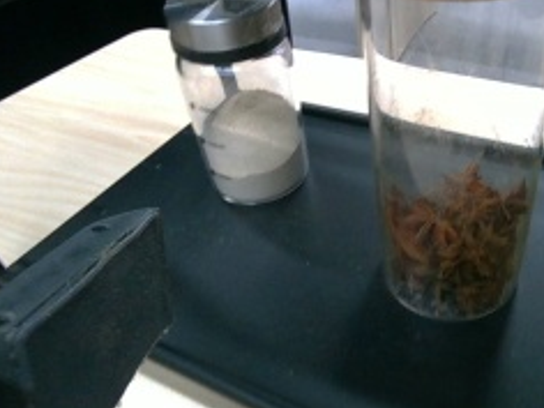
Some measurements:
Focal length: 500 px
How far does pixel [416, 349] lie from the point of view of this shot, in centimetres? 20.5
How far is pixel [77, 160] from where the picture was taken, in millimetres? 379
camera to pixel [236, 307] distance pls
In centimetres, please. 24.1
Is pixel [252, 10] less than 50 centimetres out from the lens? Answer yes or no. Yes
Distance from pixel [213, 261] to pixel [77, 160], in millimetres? 166
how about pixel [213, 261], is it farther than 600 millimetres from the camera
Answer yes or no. No
